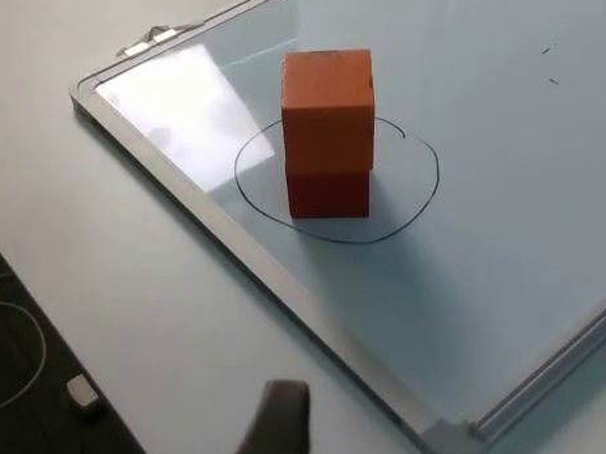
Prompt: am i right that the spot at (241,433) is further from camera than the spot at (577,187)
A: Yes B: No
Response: B

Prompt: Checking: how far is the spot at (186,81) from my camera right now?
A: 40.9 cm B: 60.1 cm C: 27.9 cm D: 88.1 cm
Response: B

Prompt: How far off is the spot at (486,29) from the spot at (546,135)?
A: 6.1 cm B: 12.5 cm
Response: B

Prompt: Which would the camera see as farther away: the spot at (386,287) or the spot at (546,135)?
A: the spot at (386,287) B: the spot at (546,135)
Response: B

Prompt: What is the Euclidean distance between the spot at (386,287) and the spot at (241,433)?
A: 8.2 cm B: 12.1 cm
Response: B

